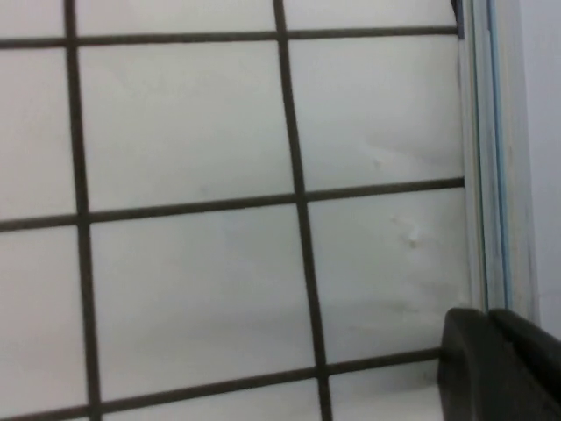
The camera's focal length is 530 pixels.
lens-to-point at [188, 25] distance ... 0.160 metres
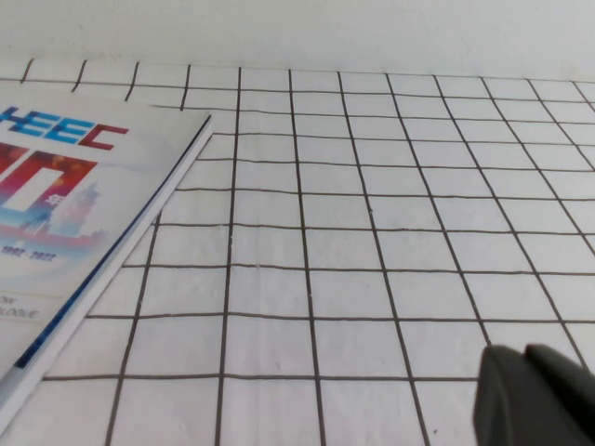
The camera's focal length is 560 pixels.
lens-to-point at [227, 196] distance ... 0.383 metres
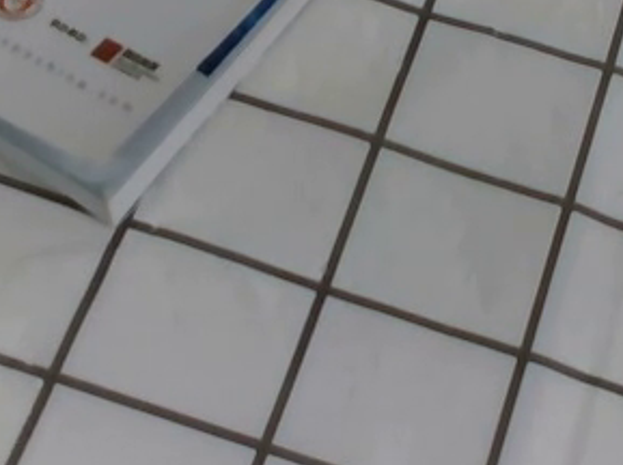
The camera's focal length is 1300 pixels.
lens-to-point at [587, 242] distance ... 0.301 metres
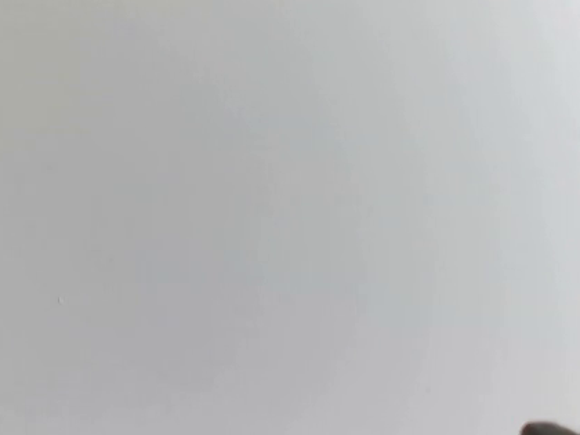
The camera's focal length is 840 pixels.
lens-to-point at [341, 26] distance ... 0.395 metres
